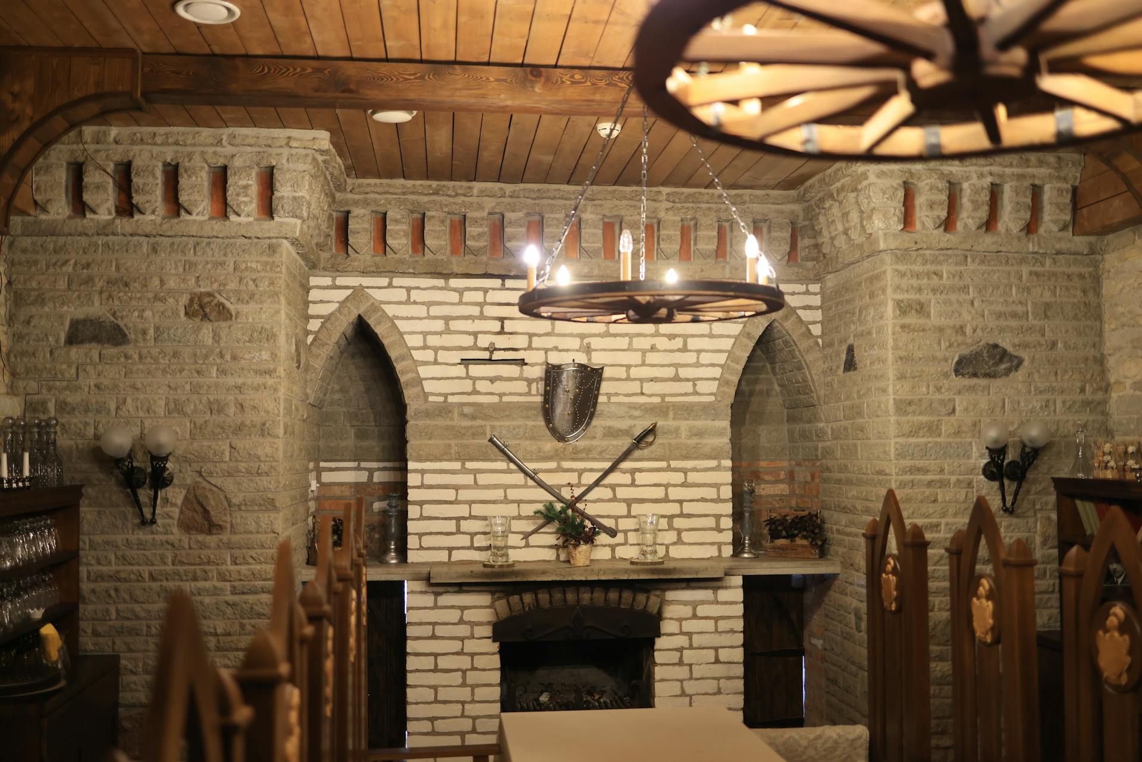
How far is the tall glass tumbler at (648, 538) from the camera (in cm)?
519.9
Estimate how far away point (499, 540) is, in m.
5.129
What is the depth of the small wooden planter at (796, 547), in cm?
543.4
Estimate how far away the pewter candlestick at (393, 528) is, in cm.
530.5
